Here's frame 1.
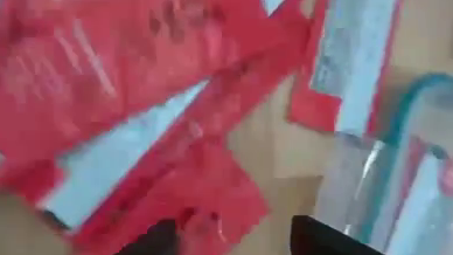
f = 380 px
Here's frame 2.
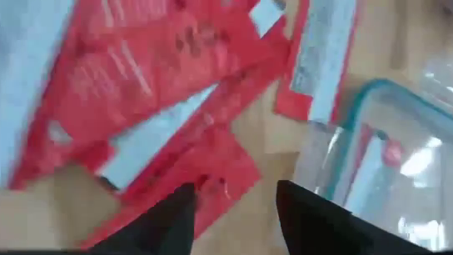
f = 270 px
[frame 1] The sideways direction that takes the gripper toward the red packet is right.
